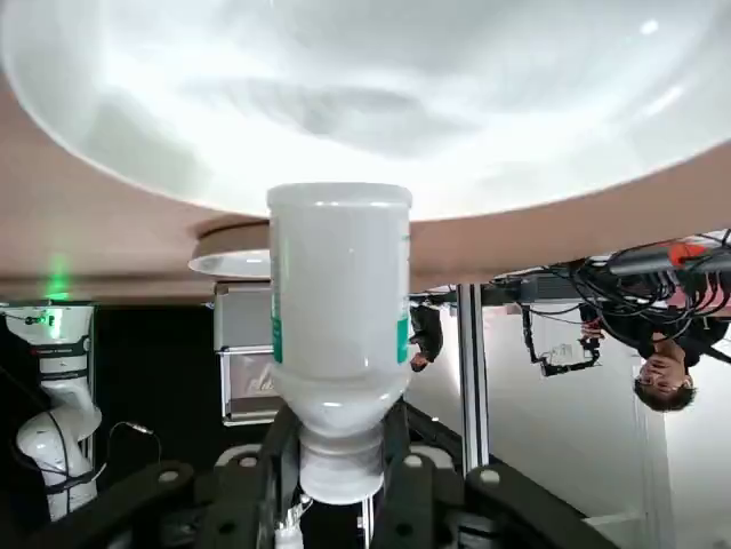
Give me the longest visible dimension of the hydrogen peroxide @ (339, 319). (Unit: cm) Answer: 10 centimeters
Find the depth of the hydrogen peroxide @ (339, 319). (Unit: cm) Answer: 12 centimeters
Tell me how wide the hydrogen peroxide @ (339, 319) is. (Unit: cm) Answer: 4 centimeters
